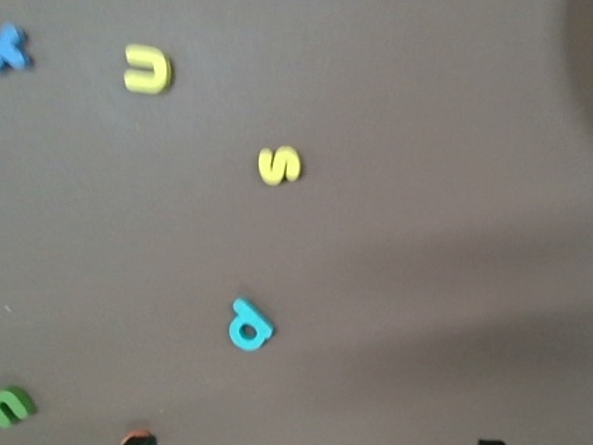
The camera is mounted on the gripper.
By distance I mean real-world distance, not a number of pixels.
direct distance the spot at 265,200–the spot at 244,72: 7.7cm
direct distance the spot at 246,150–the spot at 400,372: 17.4cm
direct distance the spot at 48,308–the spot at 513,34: 33.9cm
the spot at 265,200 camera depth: 34.3cm
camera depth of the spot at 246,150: 33.9cm
